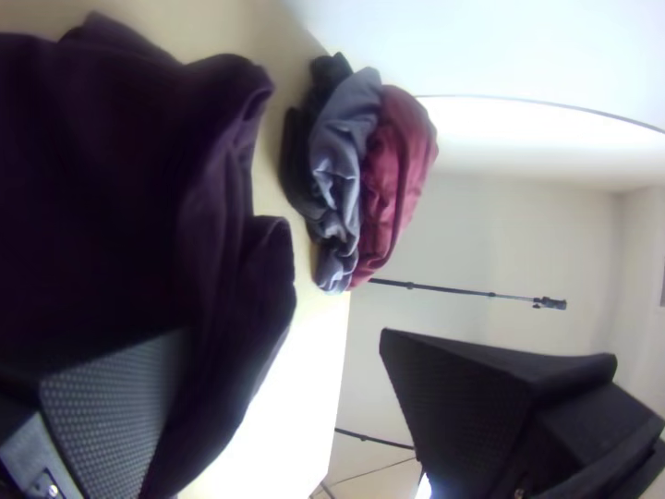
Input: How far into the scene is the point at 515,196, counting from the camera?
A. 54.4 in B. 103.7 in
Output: A
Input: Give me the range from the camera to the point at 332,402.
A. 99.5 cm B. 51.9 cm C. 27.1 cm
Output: B
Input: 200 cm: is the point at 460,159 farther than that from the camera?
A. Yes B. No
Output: B
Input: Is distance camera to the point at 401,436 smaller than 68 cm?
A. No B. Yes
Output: A
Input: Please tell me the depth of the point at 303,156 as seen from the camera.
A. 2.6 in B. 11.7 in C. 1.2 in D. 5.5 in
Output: B
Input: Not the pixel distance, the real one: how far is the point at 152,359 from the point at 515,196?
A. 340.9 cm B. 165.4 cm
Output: B
